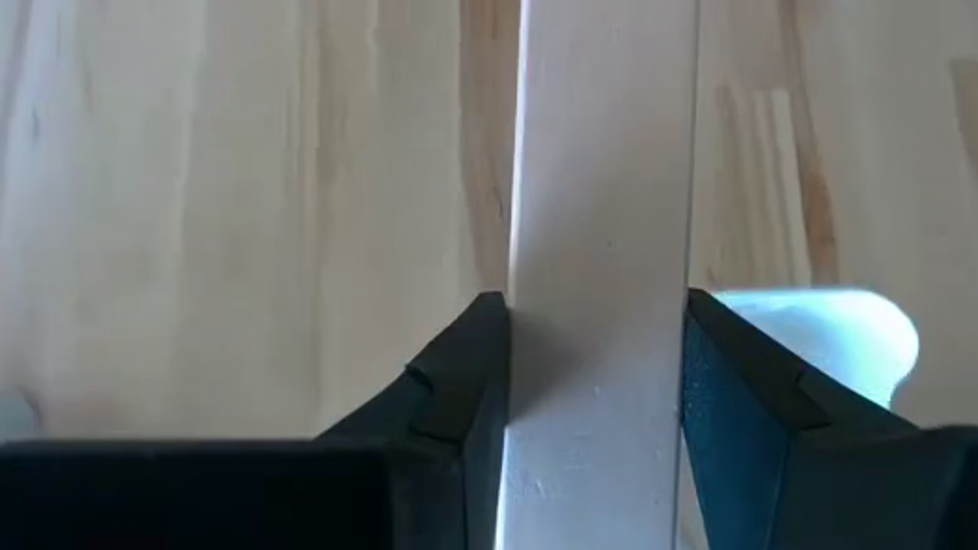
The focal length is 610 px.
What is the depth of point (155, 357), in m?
0.280
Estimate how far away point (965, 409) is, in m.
0.297
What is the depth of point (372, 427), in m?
0.061
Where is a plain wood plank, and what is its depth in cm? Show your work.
Location: (609, 55)
Edge pixels: (513, 215), (687, 223)
Apparent size = sqrt((687 - 513)^2 + (223 - 215)^2) = 174 px
Physical size ≈ 2.8 cm
Depth = focal length * physical size / apparent size = 610 * 2.8 / 174 = 9.8 cm
